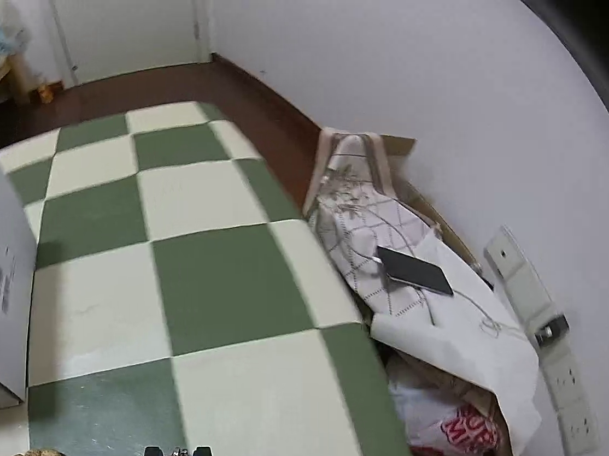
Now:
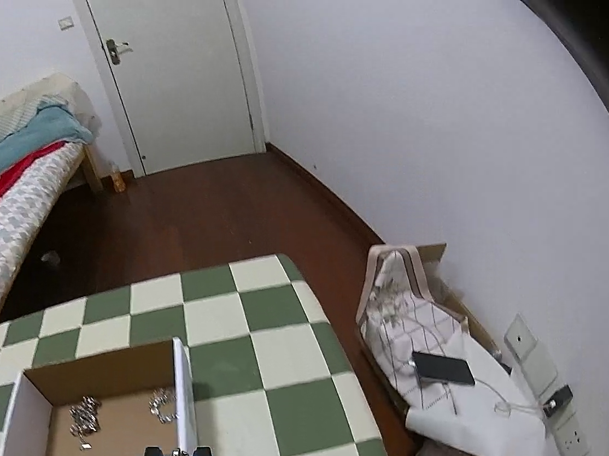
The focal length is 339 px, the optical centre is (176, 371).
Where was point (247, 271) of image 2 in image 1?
[149, 116]
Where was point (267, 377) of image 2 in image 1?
[156, 224]
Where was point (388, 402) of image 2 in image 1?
hidden
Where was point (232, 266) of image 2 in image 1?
[129, 114]
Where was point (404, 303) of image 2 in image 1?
[364, 196]
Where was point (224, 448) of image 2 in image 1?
[72, 340]
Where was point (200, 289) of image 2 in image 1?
[80, 139]
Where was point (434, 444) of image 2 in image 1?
[405, 362]
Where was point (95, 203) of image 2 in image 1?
[19, 118]
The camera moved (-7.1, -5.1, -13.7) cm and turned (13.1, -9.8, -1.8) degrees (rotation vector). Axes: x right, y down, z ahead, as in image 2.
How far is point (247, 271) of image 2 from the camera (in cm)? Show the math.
In image 1: (149, 116)
Lens distortion: too large to triangulate
Estimated depth ≈ 46.2 cm
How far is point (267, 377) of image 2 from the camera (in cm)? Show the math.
In image 1: (156, 224)
Lens distortion: too large to triangulate
Estimated depth ≈ 34.9 cm
